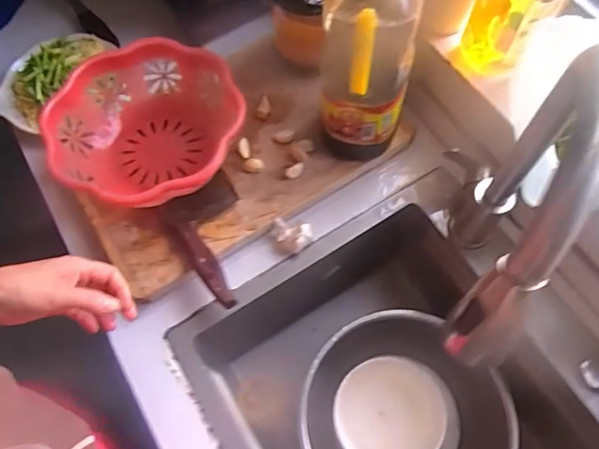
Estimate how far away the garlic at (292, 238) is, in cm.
64.7
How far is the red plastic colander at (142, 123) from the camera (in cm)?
64.4
